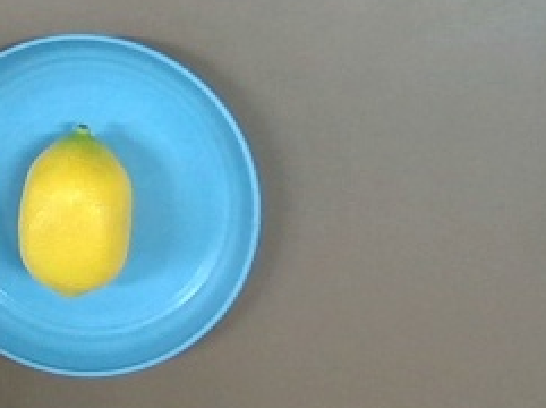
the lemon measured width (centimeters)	5.8
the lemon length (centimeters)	9.2
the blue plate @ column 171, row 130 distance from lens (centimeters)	50.5
